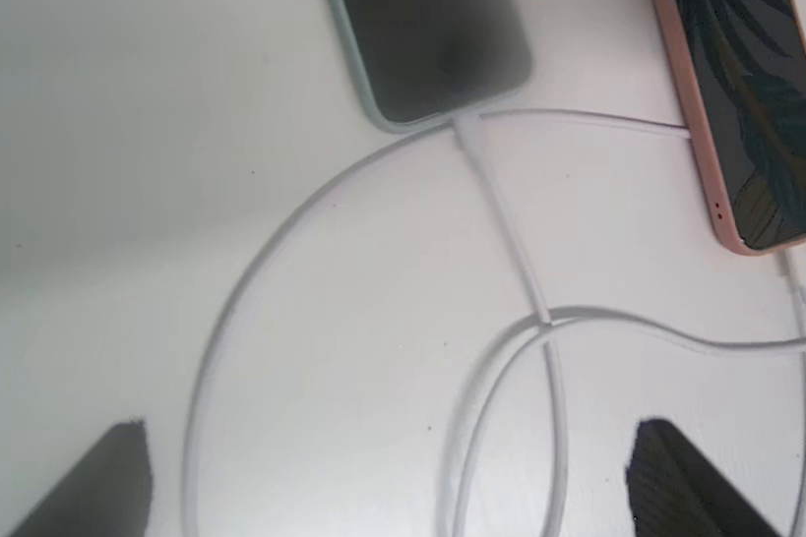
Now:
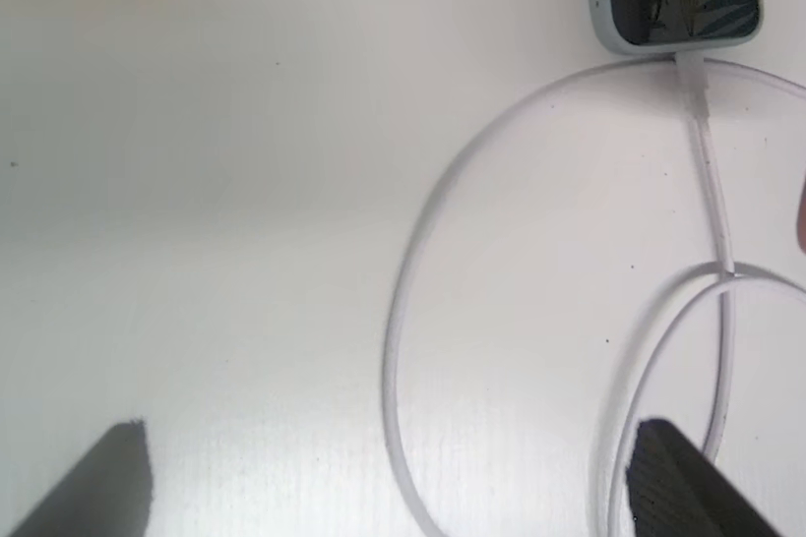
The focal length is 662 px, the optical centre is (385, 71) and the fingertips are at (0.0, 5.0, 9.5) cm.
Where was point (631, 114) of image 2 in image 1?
[419, 190]
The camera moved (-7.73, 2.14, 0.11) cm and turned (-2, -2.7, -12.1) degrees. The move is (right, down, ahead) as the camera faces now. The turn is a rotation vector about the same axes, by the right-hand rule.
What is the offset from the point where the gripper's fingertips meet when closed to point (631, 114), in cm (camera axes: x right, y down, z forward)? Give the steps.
Same point in image 1: (419, 190)
Lens distortion: small
With the camera's turn undone = (419, 190) rotated by (2, 2.7, 12.1) degrees = (427, 174)
Parallax in x = 427 - 631 = -204 px
Pixels from centre = 427 - 385 = 42 px
Depth = (focal length * move right - pixels from centre * move ahead) / parallax = (662 * (-7.73) - 42 * 0.11) / (-204) = (-5117.26 - 4.62) / (-204) = -5121.88 / (-204) = 25.1 cm
Right of the camera = (x - centre x) * depth / focal length = (631 - 385) * 25.1 / 662 = 9.3 cm
Down from the camera = (y - centre y) * depth / focal length = (114 - 71) * 25.1 / 662 = 1.6 cm
Offset = (right, down, depth) - fingertips = (9.3, 1.6, 25.1) - (0.0, 5.0, 9.5) = (9.3, -3.4, 15.6) cm
Between the fingers? no
